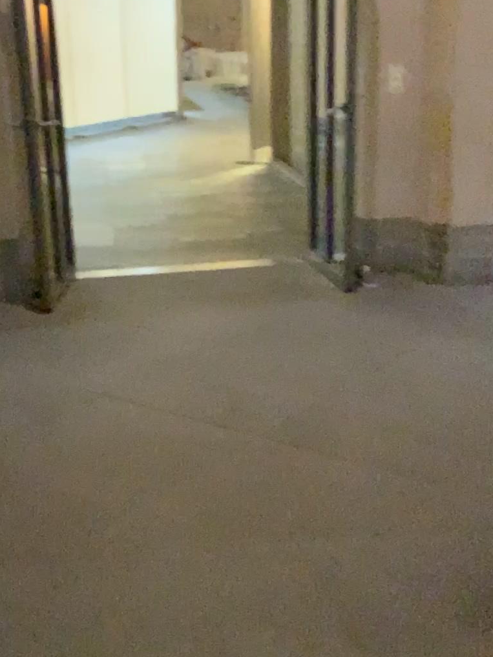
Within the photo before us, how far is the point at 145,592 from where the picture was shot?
2.89 m

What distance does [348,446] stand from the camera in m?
3.84

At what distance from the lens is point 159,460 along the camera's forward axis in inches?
147

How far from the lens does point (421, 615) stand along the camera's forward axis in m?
2.77

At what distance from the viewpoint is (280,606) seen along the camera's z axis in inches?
111

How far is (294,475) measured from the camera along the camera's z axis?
11.8ft
